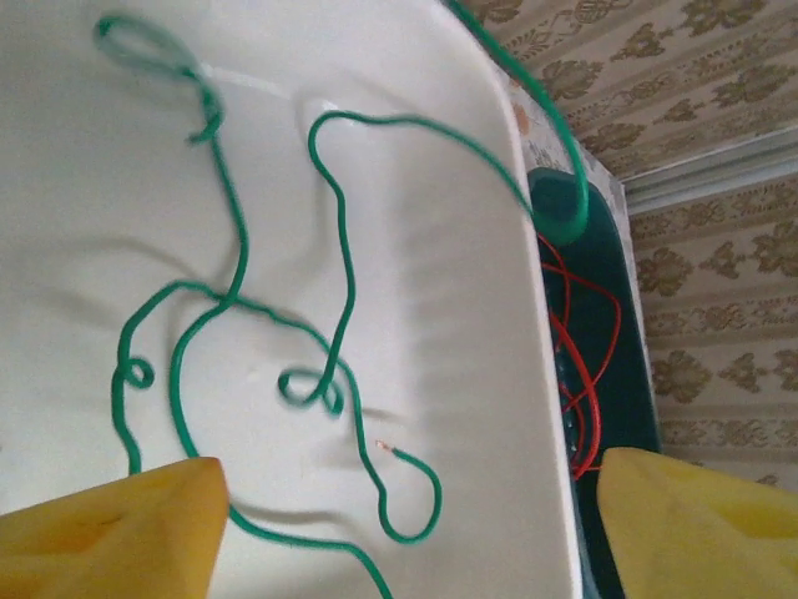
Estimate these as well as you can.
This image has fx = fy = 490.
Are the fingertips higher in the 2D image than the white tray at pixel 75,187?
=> no
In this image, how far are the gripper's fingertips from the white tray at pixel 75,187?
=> 5.2 inches
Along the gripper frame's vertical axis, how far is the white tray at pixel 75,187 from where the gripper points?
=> up by 1.5 inches
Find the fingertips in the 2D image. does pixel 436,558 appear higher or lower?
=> lower
